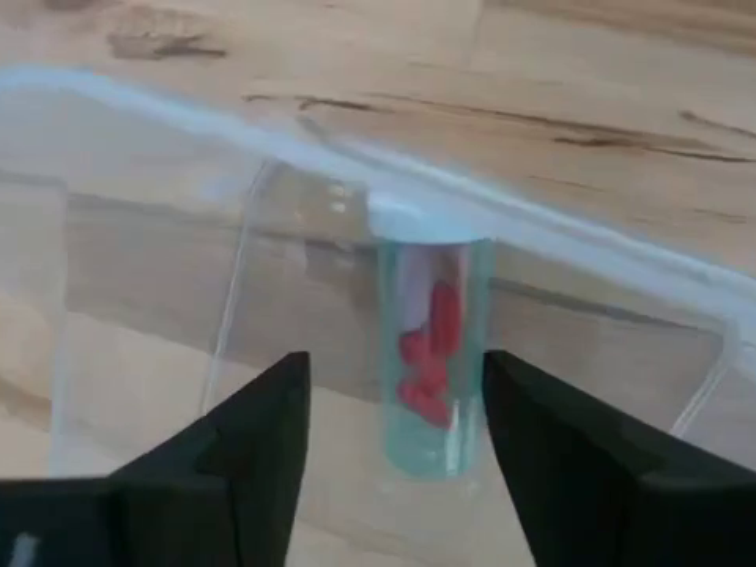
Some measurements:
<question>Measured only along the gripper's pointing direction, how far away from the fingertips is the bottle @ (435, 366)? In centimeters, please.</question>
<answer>1.3</answer>
